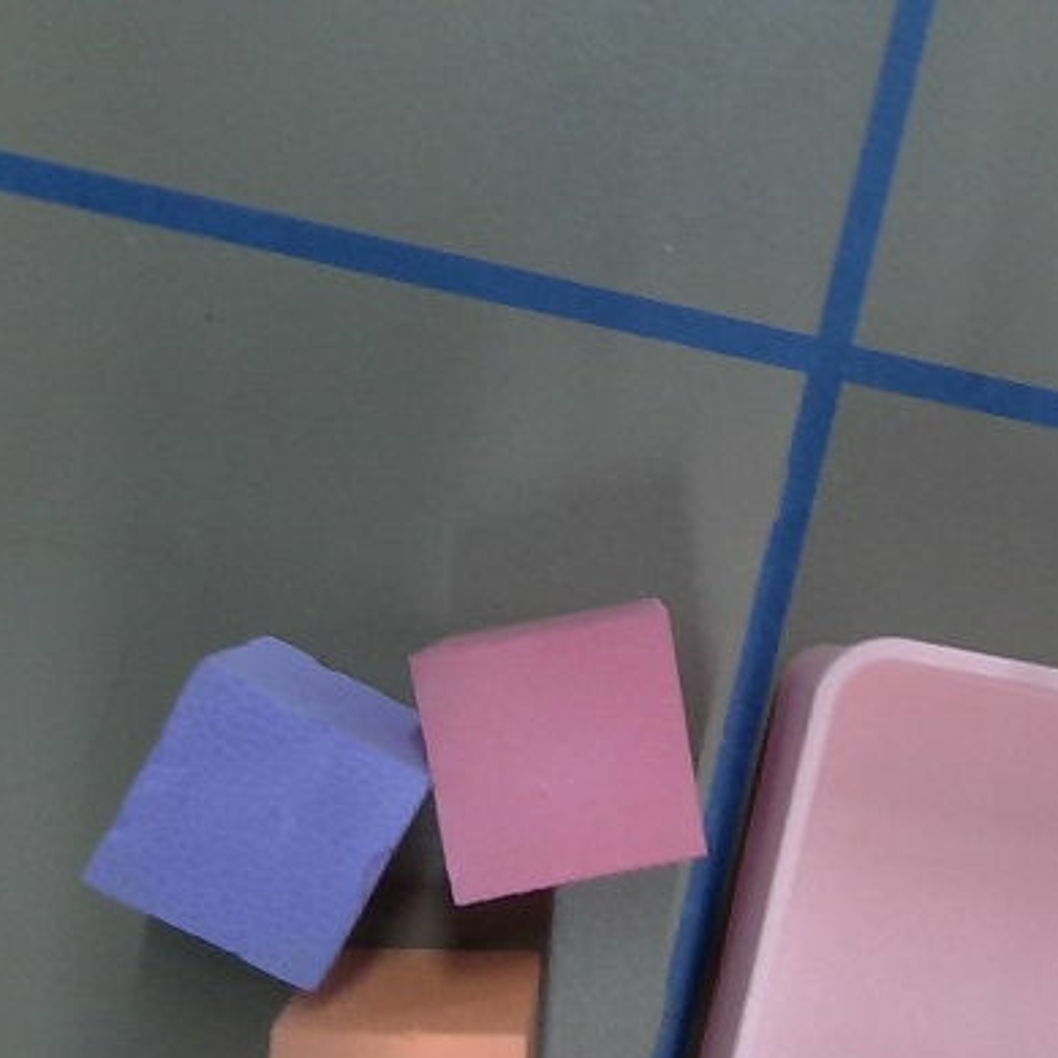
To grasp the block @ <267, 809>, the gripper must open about 59 millimetres.
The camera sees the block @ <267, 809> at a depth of 289 millimetres.
